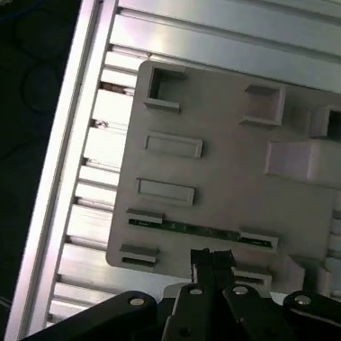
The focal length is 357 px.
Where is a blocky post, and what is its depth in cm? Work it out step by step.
Position in the image: (312, 162)
Opposite edges: (306, 183), (314, 139)
Apparent size = √((314 − 306)² + (183 − 139)²) = 45 px
True size ≈ 2.8 cm
Depth = focal length × true size ÷ apparent size = 357 × 2.8 ÷ 45 = 22.2 cm
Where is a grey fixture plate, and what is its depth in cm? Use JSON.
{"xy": [218, 180], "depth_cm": 35.4}
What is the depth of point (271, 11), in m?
0.371
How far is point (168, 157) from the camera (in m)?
0.353
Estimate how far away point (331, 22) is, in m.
0.375
